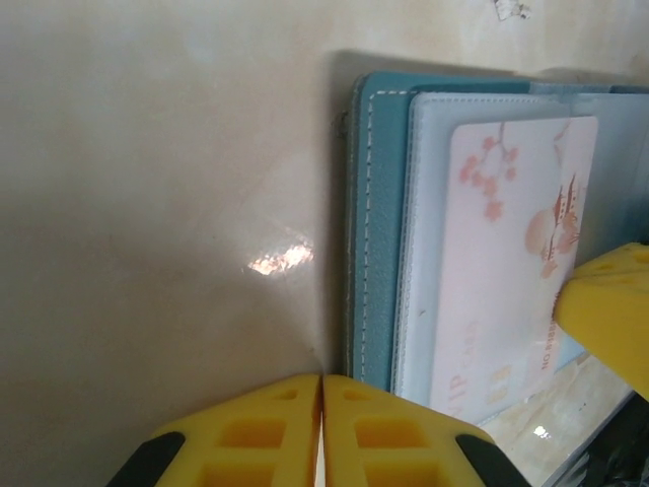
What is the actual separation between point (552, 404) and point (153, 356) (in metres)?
0.181

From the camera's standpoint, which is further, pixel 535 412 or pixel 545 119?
pixel 535 412

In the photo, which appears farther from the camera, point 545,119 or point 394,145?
point 545,119

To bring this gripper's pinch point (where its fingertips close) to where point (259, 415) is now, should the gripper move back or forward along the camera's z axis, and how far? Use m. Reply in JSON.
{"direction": "back", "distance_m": 0.023}

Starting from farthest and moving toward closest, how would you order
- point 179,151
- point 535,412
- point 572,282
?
point 535,412, point 572,282, point 179,151

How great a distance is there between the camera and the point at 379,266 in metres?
0.081

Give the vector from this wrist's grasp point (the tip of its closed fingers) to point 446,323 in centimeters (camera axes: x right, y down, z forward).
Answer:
(3.0, -1.6, 0.2)

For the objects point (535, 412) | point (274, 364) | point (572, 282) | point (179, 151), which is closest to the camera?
point (179, 151)

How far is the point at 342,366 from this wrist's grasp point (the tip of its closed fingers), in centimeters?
0.8

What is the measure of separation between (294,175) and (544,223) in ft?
0.241

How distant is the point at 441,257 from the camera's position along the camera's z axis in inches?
3.46

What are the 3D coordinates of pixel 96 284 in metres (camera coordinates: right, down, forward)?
(-0.034, 0.006, 0.061)

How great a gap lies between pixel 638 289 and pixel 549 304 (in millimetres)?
23

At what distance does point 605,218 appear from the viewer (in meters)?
0.132

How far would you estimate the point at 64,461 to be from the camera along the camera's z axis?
6.5cm

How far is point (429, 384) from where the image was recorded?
3.89 inches

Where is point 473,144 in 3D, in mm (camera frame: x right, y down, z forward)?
(32, -21, 83)

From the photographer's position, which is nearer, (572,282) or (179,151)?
(179,151)

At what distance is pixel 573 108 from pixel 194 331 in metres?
0.106

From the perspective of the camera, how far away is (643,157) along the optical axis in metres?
0.138

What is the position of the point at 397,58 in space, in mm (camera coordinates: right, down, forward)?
(16, -38, 80)

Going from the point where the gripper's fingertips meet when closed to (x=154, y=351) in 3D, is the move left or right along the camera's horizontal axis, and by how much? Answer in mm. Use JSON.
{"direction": "left", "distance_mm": 29}

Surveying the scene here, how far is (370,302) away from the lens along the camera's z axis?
8.4cm

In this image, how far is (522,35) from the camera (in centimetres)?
9.9

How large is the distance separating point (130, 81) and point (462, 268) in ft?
0.250

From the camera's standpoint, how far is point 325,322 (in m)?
0.089

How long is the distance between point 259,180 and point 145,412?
0.046 meters
